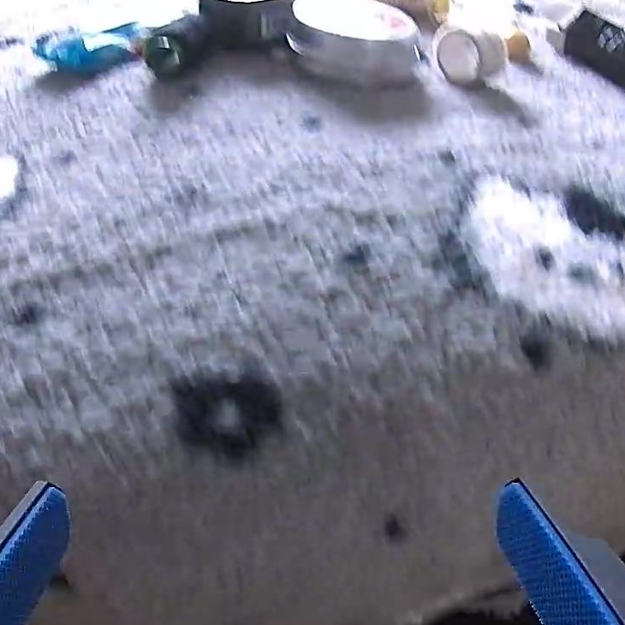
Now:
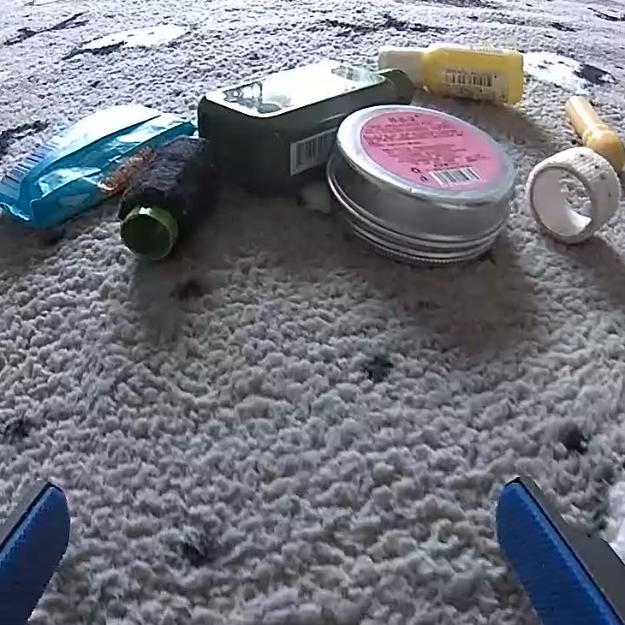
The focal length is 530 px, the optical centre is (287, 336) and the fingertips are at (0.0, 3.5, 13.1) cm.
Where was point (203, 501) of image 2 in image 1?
[191, 178]
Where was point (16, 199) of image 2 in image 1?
[67, 55]
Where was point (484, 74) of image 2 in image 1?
out of view
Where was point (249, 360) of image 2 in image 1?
[227, 119]
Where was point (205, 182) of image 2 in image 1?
[204, 39]
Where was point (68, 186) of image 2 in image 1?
[104, 47]
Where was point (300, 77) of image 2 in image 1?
out of view
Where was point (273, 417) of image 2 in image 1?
[241, 143]
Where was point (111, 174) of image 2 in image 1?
[134, 42]
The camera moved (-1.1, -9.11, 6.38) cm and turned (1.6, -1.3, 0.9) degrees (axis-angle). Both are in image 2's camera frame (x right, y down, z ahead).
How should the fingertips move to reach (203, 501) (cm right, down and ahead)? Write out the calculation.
Match in image 1: (191, 178)
Lens distortion: small
Corrected for the turn = (191, 178) rotated by (-1.6, 1.3, -0.9) degrees = (202, 196)
Parallax in y = 196 - 501 = -305 px
Pixels from centre = 196 - 336 = -140 px
Depth = (focal length × move down - pixels from centre × move ahead) / parallax = (530 × (-9.11) - (-140) × 6.38) / (-305) = (-4828.3 - (-893.2)) / (-305) = -3935.1 / (-305) = 12.9 cm
Right of the camera ≈ -2.1 cm
Down from the camera ≈ 4.2 cm
Offset = (right, down, depth) - fingertips = (-2.1, 4.2, 12.9) - (0.0, 3.5, 13.1) = (-2.1, 0.7, -0.2) cm
Would the fingertips close on that exact spot? maybe
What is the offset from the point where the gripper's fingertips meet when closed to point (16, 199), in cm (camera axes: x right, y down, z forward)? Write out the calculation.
Match in image 1: (67, 55)
Lens distortion: too large to triangulate
Depth ≈ 18.4 cm
Right of the camera ≈ -10.7 cm
Down from the camera ≈ -5.4 cm
Offset = (right, down, depth) - fingertips = (-10.7, -5.4, 18.4) - (0.0, 3.5, 13.1) = (-10.7, -8.9, 5.3) cm
Would the fingertips close on that exact spot? no
